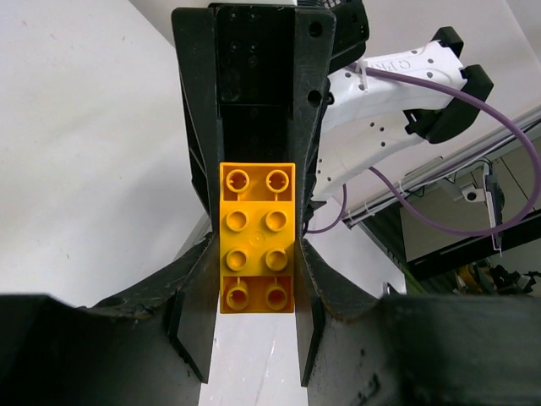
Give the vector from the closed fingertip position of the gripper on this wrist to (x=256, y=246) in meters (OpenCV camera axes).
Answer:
(0.000, 0.000, -0.012)

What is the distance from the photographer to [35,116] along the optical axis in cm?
44.5

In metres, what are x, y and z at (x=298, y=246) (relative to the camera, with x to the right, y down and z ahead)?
(0.011, 0.016, 0.128)

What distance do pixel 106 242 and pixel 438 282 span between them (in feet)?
12.615

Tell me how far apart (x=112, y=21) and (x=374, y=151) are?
0.575m

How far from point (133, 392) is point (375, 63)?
37.4 cm

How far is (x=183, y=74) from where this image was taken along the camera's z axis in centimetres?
16.8

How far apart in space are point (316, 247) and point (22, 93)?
2.016ft

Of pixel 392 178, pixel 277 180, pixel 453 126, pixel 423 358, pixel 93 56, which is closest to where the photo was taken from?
pixel 423 358

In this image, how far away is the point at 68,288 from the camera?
14.73 inches

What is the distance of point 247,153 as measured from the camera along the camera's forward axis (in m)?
0.211

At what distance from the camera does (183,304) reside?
0.262 feet

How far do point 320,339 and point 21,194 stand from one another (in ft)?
1.454

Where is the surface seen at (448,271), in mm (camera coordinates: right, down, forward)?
(1817, 672, 3368)

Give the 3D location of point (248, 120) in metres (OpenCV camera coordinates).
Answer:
(-0.013, -0.051, 0.200)

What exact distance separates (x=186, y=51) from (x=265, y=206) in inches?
3.61

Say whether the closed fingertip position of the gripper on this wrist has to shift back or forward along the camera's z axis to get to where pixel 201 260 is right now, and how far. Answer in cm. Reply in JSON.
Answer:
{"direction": "back", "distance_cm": 4.0}

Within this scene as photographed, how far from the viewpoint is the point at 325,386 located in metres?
0.070

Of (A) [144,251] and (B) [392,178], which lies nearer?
(A) [144,251]

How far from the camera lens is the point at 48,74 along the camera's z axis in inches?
19.32

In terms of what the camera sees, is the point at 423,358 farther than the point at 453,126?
No

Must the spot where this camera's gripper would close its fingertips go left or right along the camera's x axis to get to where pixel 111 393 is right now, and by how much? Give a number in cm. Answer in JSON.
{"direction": "left", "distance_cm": 1.9}

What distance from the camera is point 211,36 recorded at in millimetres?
164

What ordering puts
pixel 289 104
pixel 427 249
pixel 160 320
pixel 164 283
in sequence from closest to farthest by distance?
pixel 160 320
pixel 164 283
pixel 289 104
pixel 427 249

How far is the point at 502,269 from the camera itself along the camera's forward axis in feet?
10.963

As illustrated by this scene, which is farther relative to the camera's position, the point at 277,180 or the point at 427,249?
the point at 427,249

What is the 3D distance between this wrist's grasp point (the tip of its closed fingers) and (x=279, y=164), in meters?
0.037
